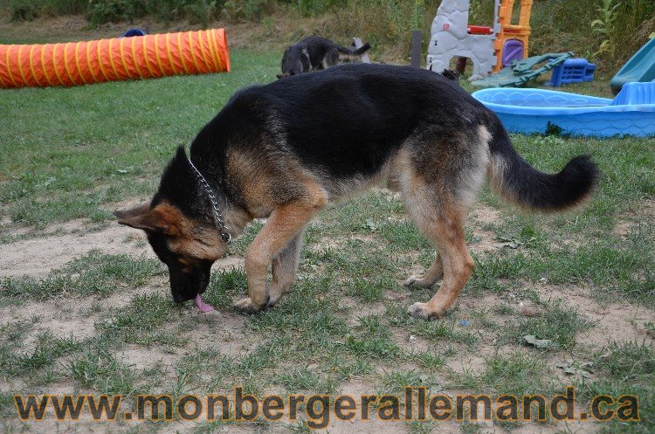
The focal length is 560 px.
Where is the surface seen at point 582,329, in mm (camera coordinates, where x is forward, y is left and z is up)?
(3643, -1671, -737)

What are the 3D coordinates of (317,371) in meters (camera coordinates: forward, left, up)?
(3.34, 0.06, -0.93)

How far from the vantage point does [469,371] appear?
3.24 meters

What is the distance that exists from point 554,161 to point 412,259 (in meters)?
2.95

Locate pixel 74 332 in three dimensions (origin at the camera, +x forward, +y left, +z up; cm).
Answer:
(392, 178, -81)

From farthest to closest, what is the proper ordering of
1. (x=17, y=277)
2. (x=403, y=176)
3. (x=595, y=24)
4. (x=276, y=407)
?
(x=595, y=24)
(x=17, y=277)
(x=403, y=176)
(x=276, y=407)

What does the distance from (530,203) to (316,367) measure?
1.93m

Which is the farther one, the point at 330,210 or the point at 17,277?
the point at 330,210

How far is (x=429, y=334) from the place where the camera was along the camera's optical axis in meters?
3.72

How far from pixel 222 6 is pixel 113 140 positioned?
17.8 metres

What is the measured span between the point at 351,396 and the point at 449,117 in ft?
6.56

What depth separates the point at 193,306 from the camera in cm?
425

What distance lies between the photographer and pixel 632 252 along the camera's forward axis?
14.8 ft

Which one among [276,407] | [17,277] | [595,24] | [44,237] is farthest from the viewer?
[595,24]

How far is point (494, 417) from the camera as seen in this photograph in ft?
9.39

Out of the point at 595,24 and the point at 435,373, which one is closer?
the point at 435,373

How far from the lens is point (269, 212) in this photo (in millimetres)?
4059

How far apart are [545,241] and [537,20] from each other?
42.2 feet

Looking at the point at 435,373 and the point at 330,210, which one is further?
the point at 330,210

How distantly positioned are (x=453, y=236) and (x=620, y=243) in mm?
1837

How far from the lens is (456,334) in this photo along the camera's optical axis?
3.69 m

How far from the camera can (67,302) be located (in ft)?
14.3

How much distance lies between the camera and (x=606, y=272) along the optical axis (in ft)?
14.1
